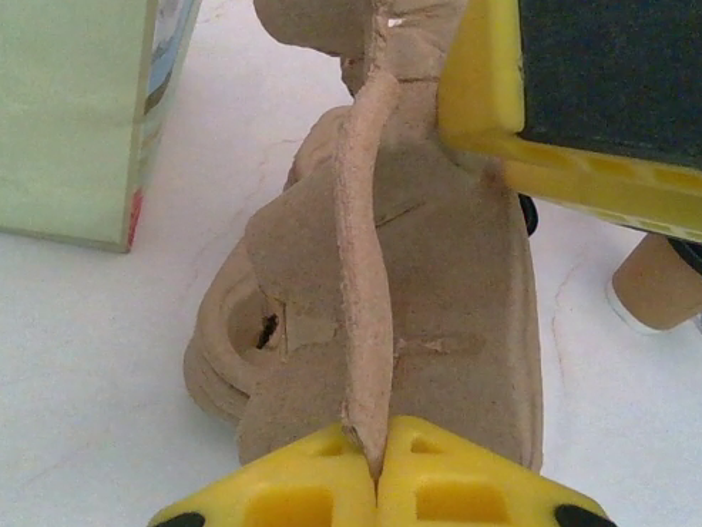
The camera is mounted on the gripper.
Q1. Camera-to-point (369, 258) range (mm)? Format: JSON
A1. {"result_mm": 86}

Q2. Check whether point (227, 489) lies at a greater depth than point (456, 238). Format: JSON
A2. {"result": false}

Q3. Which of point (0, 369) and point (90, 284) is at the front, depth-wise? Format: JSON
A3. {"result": "point (0, 369)"}

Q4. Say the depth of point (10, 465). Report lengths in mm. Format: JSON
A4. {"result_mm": 252}

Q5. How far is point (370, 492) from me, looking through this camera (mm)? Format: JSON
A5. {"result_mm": 69}

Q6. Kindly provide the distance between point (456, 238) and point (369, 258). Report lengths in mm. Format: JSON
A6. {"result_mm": 47}

